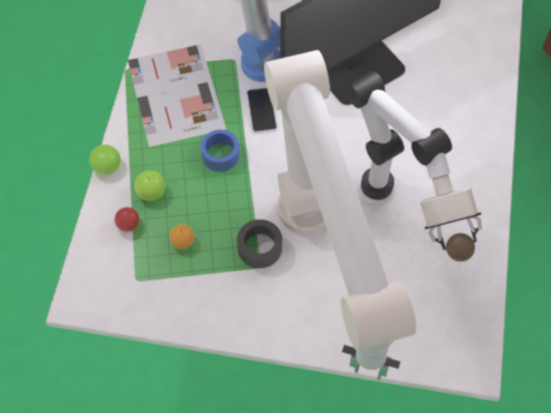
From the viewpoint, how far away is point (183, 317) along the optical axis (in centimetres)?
215.7

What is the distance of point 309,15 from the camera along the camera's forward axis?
2138 mm

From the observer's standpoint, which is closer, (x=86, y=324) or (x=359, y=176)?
(x=86, y=324)

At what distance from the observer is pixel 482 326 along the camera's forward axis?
2147 mm

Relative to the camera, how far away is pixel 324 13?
7.121 feet

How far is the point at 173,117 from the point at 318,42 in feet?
1.481

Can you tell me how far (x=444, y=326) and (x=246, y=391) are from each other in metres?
1.067

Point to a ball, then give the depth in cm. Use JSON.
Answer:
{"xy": [460, 247], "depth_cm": 204.1}

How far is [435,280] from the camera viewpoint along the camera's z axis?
220.3 cm

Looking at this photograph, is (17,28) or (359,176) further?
(17,28)

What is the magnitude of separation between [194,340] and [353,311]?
1.769ft

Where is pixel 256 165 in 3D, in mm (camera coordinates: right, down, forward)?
(-51, -107, 2357)

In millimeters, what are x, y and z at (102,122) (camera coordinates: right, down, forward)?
(-682, -330, 3537)

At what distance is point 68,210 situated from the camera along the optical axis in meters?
3.352

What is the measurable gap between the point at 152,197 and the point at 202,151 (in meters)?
0.180

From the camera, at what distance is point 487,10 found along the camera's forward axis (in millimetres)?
2605

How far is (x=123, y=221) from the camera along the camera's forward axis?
2.217 meters

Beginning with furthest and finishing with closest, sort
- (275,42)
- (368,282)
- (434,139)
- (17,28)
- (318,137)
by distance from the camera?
(17,28) > (275,42) > (434,139) > (318,137) > (368,282)
